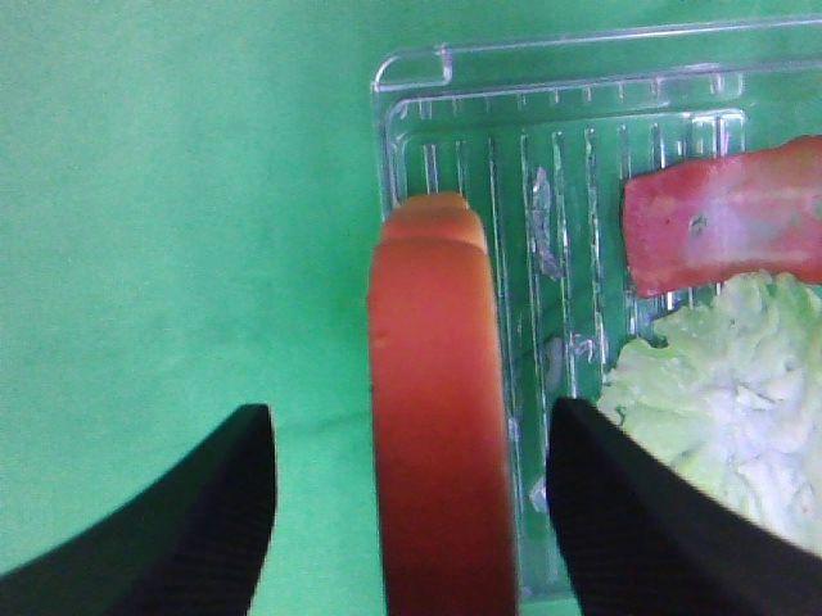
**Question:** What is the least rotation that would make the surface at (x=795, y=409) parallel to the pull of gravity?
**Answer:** 24 degrees

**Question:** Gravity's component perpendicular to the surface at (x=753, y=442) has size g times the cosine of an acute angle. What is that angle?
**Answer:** 40 degrees

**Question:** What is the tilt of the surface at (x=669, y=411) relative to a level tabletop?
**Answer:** 15 degrees

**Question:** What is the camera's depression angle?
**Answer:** 80 degrees

